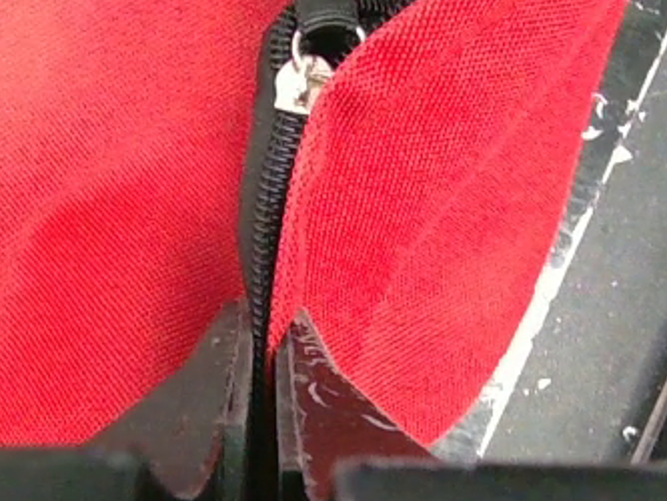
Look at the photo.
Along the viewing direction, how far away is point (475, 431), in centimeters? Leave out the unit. 21.7
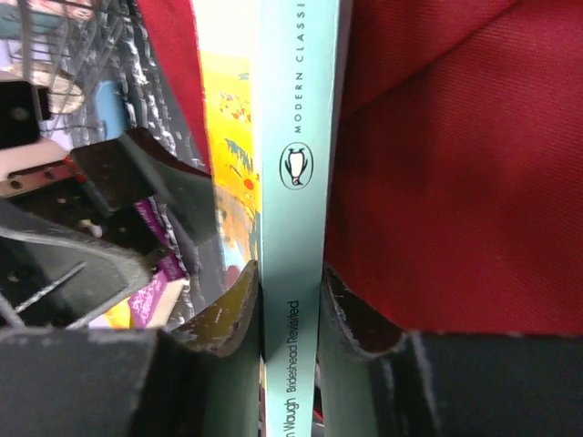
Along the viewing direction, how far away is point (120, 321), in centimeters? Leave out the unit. 62.1
